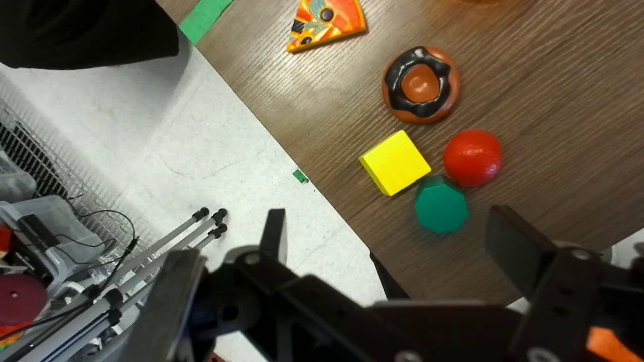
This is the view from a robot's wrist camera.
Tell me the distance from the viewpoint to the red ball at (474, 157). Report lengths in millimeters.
About 274 millimeters from the camera.
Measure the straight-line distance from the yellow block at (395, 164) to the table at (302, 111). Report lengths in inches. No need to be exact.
Somewhere around 4 inches.
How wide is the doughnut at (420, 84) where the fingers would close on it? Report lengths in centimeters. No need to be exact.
6 centimeters, roughly.
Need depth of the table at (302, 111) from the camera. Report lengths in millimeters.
I'd say 334 millimeters.
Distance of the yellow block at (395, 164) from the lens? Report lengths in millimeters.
297 millimeters from the camera.
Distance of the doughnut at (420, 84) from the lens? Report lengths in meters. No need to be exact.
About 0.28 meters.
